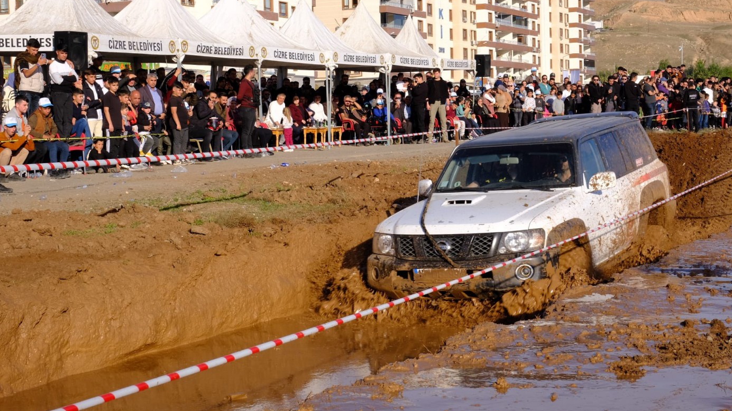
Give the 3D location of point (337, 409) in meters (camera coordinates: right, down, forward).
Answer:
(-0.20, 1.44, 6.50)

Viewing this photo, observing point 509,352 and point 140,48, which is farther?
point 140,48

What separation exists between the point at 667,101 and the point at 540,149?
21850 mm

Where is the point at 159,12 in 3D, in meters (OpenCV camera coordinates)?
(-5.05, -4.72, 22.41)

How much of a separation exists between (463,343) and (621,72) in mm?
22028

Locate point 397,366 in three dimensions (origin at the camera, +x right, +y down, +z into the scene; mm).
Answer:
(259, 1309, 7475)

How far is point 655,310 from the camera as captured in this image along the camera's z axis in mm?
8744

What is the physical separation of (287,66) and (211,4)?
48566 millimetres

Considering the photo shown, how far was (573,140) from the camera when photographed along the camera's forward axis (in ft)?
34.1

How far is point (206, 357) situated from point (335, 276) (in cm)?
244

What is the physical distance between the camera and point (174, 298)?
32.2 ft

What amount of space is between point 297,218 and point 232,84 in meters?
11.0

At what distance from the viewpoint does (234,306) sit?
10.4 meters

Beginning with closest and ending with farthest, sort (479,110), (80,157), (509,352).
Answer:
1. (509,352)
2. (80,157)
3. (479,110)

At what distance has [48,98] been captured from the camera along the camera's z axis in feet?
52.3

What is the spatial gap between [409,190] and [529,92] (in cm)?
1439

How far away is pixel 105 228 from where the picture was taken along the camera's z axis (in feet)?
37.9

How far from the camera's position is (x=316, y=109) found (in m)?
25.9

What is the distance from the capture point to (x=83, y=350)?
343 inches

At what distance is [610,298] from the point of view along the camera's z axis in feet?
30.2

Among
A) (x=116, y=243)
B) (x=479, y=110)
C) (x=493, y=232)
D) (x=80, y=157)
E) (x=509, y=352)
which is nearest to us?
(x=509, y=352)

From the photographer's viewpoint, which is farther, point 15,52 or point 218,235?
point 15,52

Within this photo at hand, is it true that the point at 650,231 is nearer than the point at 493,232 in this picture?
No
